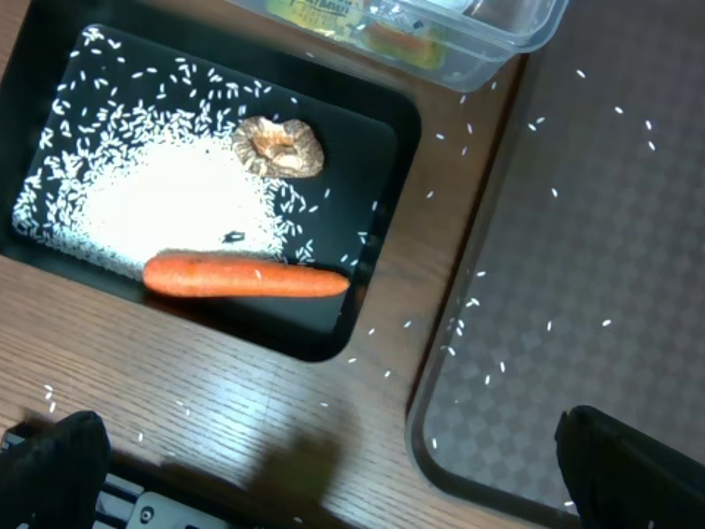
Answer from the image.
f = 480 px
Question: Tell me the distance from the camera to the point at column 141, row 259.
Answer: 33.8 cm

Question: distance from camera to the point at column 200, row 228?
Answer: 34.1 cm

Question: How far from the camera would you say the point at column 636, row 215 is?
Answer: 35.5 cm

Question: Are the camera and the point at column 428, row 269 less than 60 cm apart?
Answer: Yes

